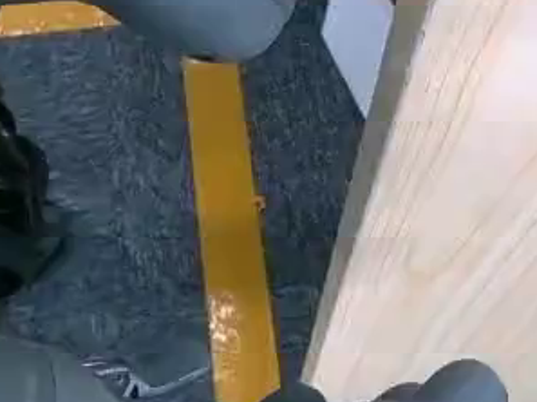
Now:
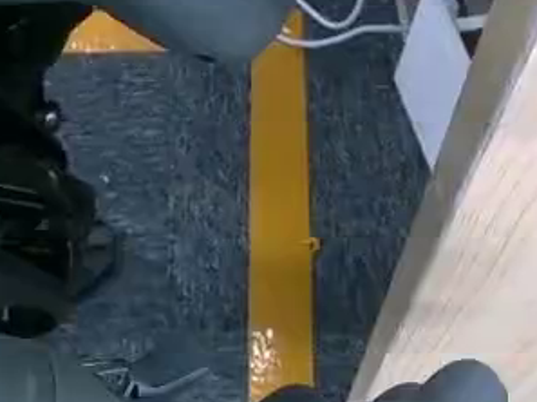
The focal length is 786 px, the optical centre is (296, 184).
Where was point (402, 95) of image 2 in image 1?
[330, 50]
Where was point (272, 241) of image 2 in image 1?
[218, 204]
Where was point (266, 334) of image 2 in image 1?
[224, 297]
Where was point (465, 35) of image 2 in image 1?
out of view
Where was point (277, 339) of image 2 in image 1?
[235, 300]
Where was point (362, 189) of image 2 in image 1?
[302, 145]
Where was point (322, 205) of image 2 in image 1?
[264, 164]
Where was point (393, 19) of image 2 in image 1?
out of view
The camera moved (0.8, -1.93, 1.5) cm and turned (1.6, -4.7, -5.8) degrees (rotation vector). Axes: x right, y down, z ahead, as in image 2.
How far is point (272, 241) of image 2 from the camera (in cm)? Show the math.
In image 1: (218, 204)
Lens distortion: small
With the camera's turn undone = (218, 204) rotated by (-1.6, 4.7, 5.8) degrees = (280, 221)
Shift in y = 221 − 241 = -20 px
Pixels from centre = 221 − 184 = 37 px
Depth = (focal length × move down − pixels from centre × move ahead) ÷ shift = (786 × (-1.93) − 37 × 1.5) ÷ (-20) = (-1516.98 − 55.5) ÷ (-20) = -1572.48 ÷ (-20) = 78.6 cm
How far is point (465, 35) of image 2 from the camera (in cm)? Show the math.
In image 1: out of view, so can't triangulate
Depth ≈ 76.4 cm
